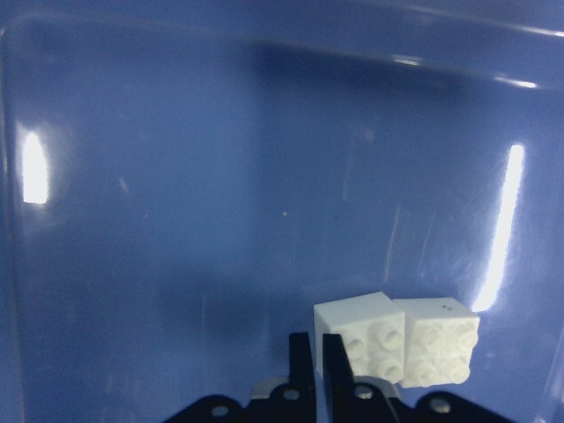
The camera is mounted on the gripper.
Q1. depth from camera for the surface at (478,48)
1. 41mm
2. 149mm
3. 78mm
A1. 2

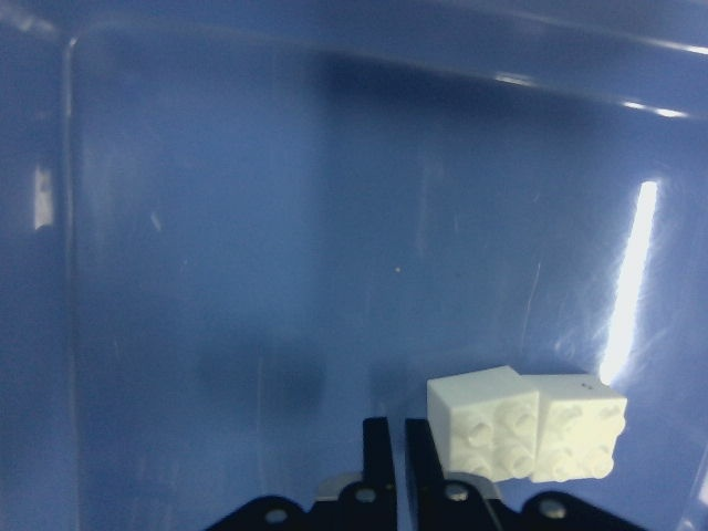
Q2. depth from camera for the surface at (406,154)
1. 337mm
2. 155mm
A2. 2

